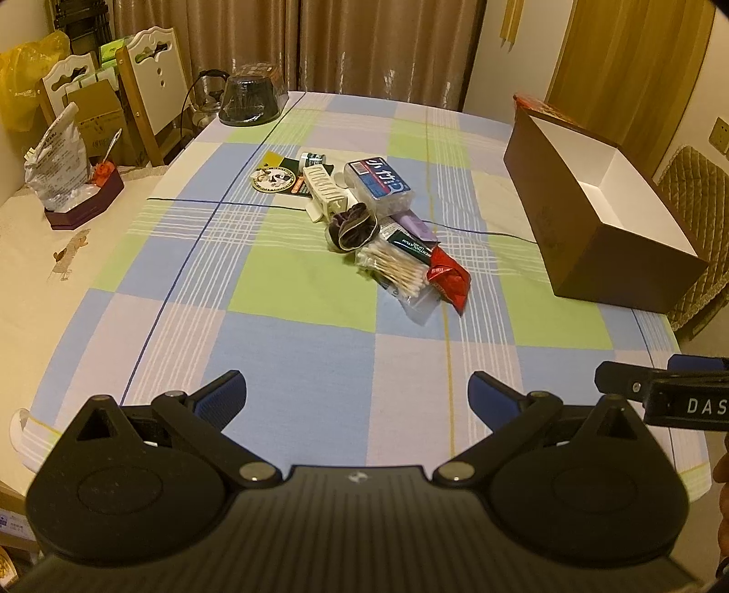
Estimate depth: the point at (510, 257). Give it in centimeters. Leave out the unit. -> 39.4
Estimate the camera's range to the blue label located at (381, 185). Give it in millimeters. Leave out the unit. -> 370
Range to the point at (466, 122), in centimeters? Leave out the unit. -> 66.0
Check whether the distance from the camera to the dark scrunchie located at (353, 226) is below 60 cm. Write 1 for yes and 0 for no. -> 1
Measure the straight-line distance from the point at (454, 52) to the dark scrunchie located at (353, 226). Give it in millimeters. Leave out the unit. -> 1393
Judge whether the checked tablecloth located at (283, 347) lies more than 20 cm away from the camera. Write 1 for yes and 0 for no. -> 1
